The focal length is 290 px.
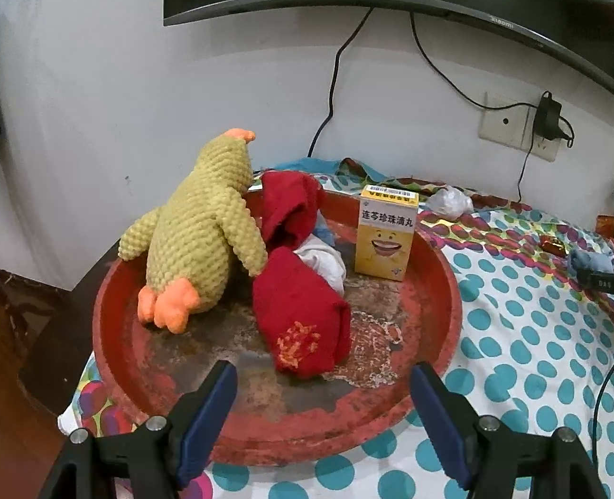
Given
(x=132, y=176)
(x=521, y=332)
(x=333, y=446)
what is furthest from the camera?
(x=132, y=176)

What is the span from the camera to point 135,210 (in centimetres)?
63.0

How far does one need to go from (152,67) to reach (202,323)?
1.669ft

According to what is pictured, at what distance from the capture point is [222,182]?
24.2cm

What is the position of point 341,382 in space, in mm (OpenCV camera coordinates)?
(24, 93, 188)

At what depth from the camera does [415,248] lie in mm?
279

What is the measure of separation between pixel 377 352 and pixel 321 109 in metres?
0.389

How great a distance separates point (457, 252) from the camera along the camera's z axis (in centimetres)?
31.8

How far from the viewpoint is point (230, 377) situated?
0.098 meters

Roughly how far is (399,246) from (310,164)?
0.278 meters

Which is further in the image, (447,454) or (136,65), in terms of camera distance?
(136,65)

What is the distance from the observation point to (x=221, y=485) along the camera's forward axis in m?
0.124

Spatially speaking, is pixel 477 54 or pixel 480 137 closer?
pixel 477 54

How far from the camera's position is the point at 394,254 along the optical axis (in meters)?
0.258

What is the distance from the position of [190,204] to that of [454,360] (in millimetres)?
241

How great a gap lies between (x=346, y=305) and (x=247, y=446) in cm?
11.2

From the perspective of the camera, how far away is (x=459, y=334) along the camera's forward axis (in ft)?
0.572

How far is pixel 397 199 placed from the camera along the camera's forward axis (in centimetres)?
23.2

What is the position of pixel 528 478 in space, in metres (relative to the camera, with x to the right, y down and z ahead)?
(0.153, 0.153, 0.107)

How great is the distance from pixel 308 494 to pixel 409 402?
0.081 meters

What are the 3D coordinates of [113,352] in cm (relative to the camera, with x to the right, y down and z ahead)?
(-15.0, 7.3, 17.7)

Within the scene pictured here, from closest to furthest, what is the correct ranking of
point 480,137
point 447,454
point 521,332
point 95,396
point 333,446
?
point 447,454
point 333,446
point 95,396
point 521,332
point 480,137

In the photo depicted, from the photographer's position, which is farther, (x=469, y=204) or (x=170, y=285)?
(x=469, y=204)
